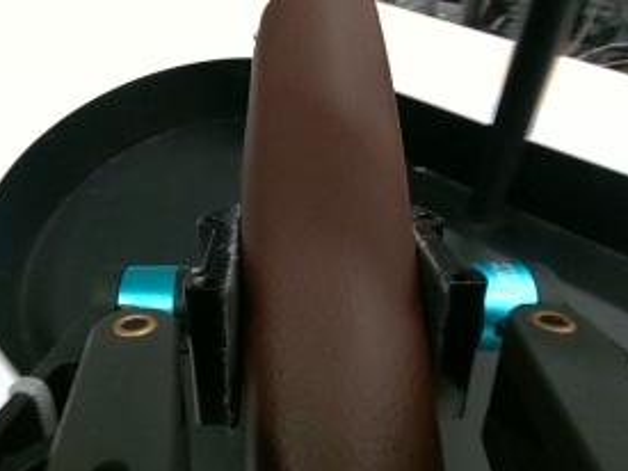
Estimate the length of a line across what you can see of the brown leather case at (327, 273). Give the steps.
Physical size: about 3.0 cm
Edge pixels: (245, 275), (416, 271)
Size in pixels = sqrt((416 - 245)^2 + (275 - 271)^2) = 171 px
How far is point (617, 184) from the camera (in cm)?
14.8
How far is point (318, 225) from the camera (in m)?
0.087
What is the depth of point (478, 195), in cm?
16.6
